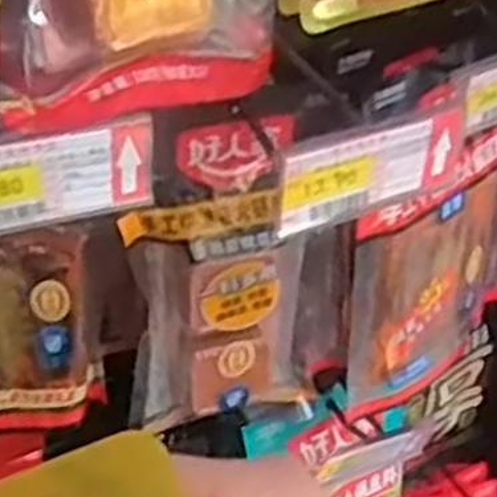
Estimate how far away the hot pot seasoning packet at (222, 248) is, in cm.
61.5
